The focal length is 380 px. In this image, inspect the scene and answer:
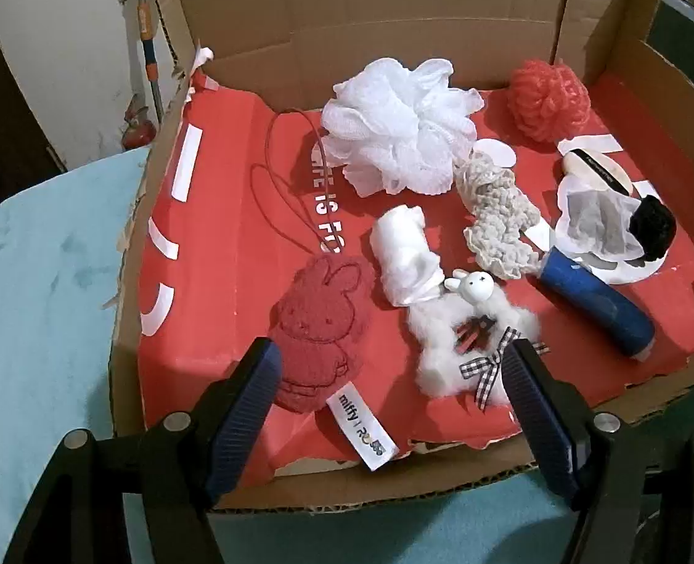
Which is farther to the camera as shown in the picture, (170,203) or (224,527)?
(170,203)

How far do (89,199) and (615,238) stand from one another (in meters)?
0.385

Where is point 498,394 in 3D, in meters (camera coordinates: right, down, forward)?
(0.063, 0.049, 0.148)

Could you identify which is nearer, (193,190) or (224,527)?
(224,527)

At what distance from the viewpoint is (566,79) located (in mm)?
193

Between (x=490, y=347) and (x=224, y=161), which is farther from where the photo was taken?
(x=224, y=161)

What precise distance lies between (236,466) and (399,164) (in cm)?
15.2

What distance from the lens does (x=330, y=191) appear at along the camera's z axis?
0.756ft

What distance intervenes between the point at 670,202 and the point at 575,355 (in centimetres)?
16.1

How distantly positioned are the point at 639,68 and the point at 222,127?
0.334 m

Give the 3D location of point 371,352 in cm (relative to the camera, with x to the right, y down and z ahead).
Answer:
(1.1, 3.3, 17.6)

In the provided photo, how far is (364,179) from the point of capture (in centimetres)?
20.2

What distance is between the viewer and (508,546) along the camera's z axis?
0.417 feet

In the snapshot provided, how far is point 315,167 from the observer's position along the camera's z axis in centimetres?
24.3

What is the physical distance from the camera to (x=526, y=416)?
8.7cm

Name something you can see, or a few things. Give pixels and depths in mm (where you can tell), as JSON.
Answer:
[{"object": "white mesh pouf", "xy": [402, 134]}, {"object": "cardboard box", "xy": [368, 1], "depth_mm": 204}]

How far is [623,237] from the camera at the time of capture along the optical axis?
0.175 metres

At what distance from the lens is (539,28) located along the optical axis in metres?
0.220
